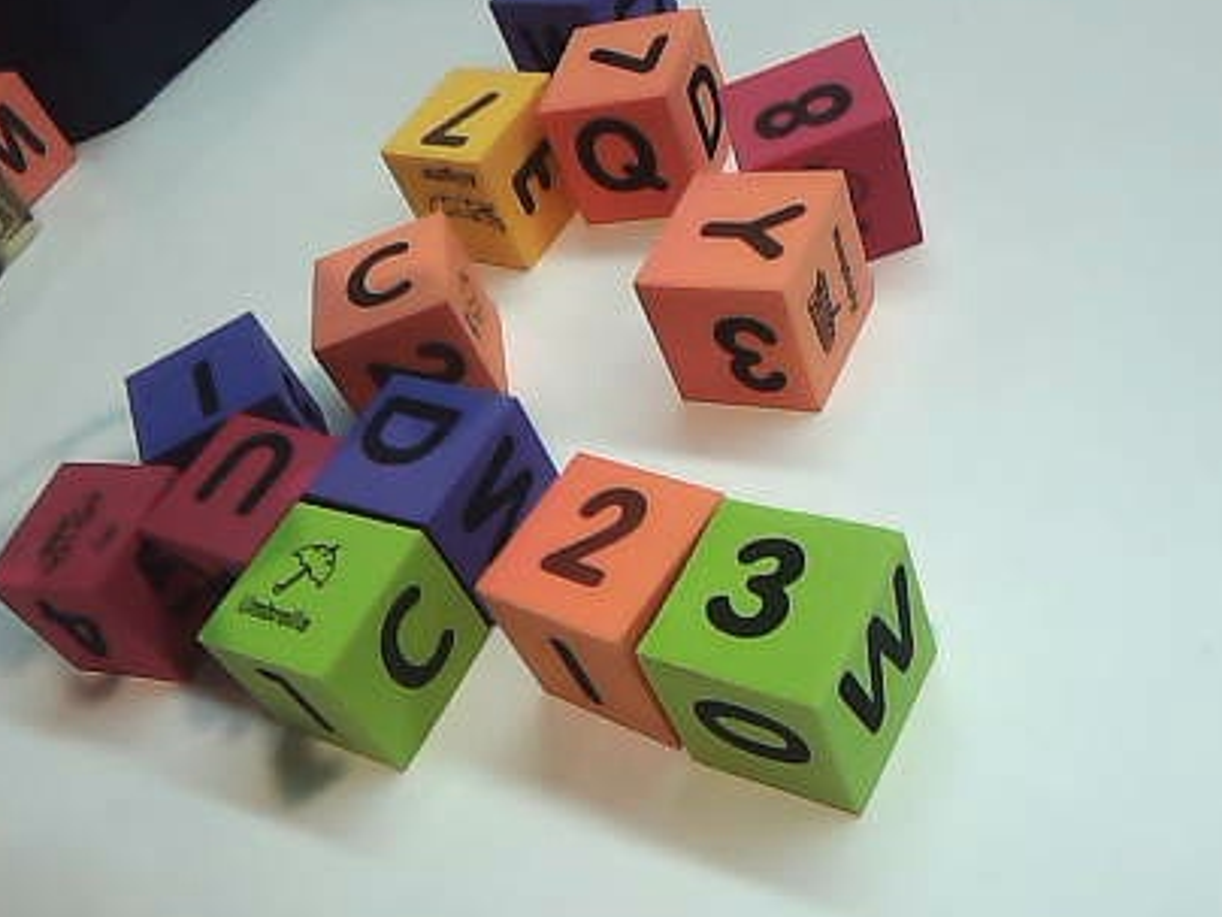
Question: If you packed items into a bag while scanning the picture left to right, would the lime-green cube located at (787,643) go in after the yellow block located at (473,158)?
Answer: Yes

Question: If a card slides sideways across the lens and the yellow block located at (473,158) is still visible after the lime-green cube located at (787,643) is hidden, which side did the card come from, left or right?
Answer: Right

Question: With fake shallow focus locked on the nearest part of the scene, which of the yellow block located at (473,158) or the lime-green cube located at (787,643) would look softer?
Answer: The yellow block

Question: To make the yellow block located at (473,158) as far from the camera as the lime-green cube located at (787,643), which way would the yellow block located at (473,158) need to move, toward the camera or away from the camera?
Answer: Toward the camera

